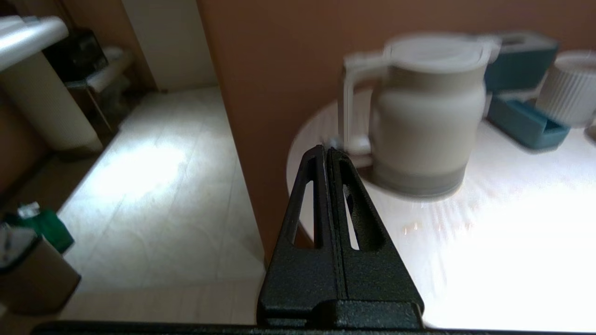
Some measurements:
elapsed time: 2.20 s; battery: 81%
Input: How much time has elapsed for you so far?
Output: 2.20 s
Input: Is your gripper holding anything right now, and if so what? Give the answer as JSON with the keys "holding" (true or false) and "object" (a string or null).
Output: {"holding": false, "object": null}
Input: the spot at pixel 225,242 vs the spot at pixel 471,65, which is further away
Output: the spot at pixel 225,242
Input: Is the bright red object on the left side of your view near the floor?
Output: The bright object on the left is green, not red.
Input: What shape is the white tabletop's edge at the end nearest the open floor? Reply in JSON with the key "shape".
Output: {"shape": "rounded"}
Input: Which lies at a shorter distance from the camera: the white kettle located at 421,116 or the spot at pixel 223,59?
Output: the white kettle located at 421,116
